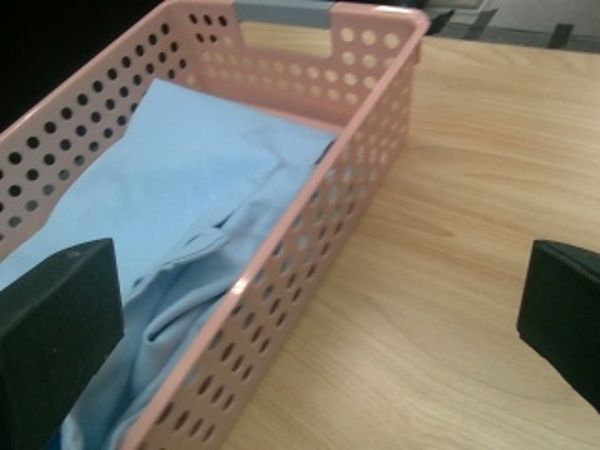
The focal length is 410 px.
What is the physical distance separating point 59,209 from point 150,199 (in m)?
0.073

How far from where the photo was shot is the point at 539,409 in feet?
0.577

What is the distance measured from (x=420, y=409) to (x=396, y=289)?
2.39 inches

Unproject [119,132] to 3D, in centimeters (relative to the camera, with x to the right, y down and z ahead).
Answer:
(-13.7, -7.0, 30.2)

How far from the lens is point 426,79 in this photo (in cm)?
31.7

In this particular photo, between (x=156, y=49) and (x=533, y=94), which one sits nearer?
(x=533, y=94)

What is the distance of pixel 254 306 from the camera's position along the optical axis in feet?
0.544

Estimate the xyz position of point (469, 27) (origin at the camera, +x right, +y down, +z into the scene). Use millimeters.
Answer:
(590, -690, 1437)

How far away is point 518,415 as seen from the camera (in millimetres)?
176

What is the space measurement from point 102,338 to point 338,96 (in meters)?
0.250

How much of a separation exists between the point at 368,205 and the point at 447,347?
0.318 feet

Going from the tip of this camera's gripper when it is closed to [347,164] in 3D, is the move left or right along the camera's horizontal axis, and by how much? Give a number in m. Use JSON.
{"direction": "right", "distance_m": 0.019}

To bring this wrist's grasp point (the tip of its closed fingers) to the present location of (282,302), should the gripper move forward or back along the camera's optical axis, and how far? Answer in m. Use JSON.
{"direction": "forward", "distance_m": 0.080}

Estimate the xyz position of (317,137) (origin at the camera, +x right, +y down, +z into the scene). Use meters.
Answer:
(0.011, -0.053, 0.248)

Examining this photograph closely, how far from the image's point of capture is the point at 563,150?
0.252 meters

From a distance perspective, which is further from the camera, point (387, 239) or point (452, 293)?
point (387, 239)

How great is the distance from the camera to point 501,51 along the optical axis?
1.047 feet

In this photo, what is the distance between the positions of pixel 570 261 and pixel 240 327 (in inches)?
4.65

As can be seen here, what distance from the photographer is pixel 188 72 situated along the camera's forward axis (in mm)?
340

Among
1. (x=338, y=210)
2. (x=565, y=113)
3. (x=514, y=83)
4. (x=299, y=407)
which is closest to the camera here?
(x=299, y=407)

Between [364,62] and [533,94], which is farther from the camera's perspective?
[533,94]

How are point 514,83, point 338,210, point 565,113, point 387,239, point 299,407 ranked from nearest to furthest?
point 299,407, point 338,210, point 387,239, point 565,113, point 514,83

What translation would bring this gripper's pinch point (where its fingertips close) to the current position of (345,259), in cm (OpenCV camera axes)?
(2.2, 1.2, 12.6)

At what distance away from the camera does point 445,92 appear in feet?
0.999

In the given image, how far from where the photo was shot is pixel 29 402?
0.059 metres

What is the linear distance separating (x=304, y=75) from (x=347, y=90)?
0.035 m

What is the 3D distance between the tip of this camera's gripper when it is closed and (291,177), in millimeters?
93
